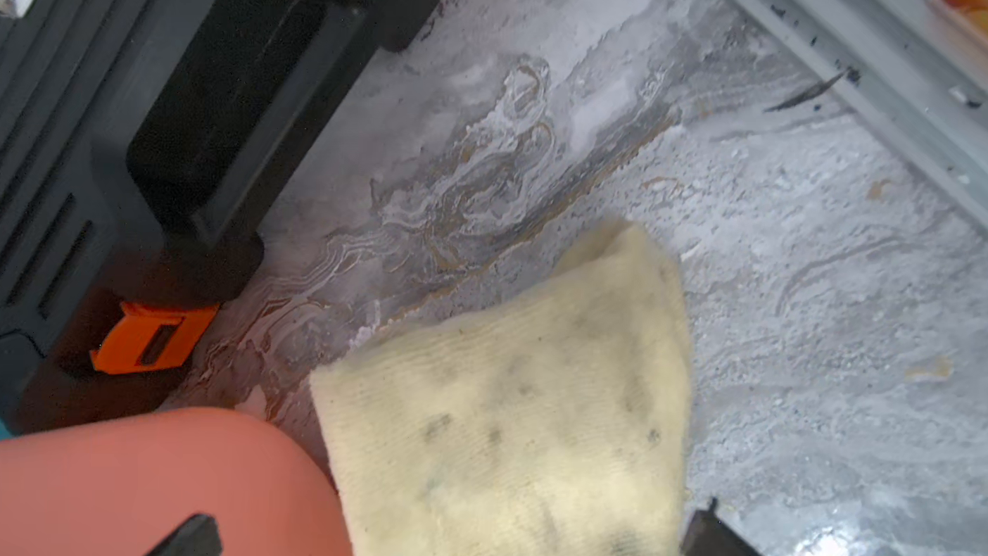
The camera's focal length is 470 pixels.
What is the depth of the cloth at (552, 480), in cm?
16.1
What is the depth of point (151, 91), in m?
0.194
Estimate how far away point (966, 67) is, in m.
0.172
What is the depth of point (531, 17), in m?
0.217
